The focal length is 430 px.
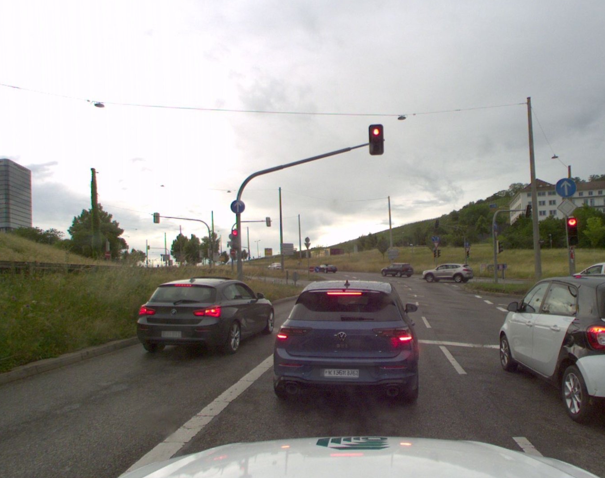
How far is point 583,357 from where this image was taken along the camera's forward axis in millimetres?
4005

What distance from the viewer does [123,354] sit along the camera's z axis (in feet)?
27.2

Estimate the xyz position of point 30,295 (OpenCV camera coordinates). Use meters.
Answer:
(-5.02, 1.07, 8.64)

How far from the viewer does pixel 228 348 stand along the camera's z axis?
8.24m

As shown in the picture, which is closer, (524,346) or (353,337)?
(353,337)

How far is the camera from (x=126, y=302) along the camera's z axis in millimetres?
10625

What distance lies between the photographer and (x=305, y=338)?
15.8 ft

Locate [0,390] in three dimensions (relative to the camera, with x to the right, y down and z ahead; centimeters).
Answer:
(-395, 200, 607)

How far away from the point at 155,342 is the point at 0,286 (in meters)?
3.25

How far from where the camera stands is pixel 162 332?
7915 millimetres

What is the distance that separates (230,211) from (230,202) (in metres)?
0.36

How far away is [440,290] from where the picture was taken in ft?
91.3

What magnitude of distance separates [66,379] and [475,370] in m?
6.09

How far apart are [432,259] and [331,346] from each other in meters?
76.3

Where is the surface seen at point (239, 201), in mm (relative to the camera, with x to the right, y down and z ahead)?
(-2518, -1502, 18716)

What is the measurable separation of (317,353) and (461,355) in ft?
13.8

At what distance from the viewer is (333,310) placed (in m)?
4.88

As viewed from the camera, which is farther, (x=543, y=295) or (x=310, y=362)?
(x=543, y=295)

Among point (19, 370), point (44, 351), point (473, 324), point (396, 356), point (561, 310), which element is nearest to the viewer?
point (396, 356)

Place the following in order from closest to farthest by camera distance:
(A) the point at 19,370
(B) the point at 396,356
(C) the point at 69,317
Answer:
(B) the point at 396,356 < (A) the point at 19,370 < (C) the point at 69,317

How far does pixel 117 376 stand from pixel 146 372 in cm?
41

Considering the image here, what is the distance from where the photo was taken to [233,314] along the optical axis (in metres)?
8.42

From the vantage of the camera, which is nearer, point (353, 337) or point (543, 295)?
point (353, 337)
